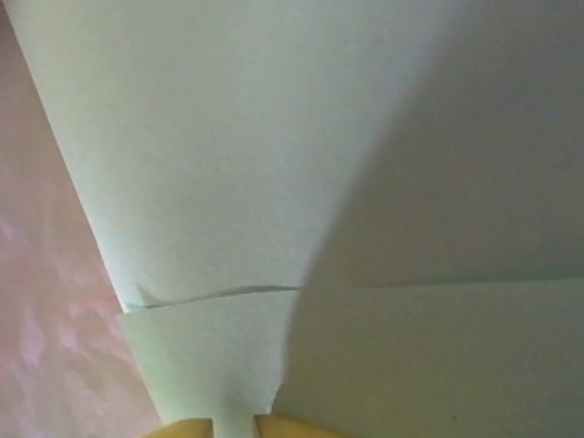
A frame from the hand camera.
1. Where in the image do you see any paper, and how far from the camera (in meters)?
x=353, y=39, 0.068 m
